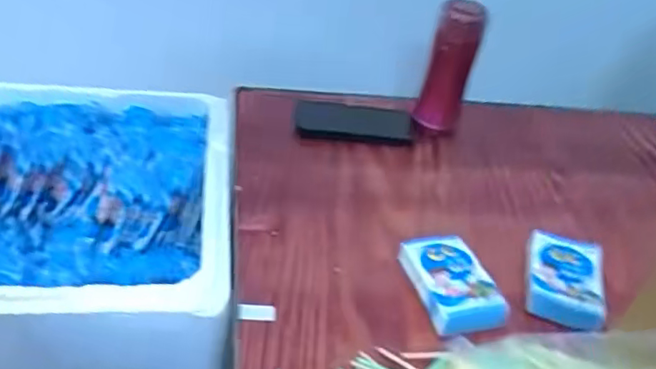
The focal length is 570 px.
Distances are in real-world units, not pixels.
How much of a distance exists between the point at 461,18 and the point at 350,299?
1.269 ft

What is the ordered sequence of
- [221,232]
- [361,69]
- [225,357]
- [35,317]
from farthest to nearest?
[361,69], [221,232], [225,357], [35,317]

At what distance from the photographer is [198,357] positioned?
532mm

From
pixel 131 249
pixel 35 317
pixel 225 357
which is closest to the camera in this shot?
pixel 35 317

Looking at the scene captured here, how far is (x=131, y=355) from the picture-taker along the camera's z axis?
1.696 feet

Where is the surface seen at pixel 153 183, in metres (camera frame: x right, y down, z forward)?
(-0.211, -0.001, 0.694)

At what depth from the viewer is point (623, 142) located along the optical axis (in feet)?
2.721

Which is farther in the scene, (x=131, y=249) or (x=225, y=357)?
(x=131, y=249)

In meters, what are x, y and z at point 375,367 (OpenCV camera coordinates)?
(0.041, 0.159, 0.496)

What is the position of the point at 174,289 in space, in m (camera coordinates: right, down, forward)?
(-0.138, 0.094, 0.511)

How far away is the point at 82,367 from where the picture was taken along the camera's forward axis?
517 mm

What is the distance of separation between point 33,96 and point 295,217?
0.414m

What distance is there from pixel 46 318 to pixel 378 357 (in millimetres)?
286

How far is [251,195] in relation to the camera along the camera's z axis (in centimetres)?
66.1

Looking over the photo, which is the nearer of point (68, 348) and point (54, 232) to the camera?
point (68, 348)

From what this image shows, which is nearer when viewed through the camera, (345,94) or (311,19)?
(311,19)

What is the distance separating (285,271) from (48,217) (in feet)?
1.247

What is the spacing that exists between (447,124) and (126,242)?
0.491 meters

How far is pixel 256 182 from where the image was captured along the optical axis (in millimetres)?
661

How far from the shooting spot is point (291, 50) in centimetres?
75.0

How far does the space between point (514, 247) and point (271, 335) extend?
328mm

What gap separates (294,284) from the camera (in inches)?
22.32

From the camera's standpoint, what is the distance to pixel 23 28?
95.8 cm
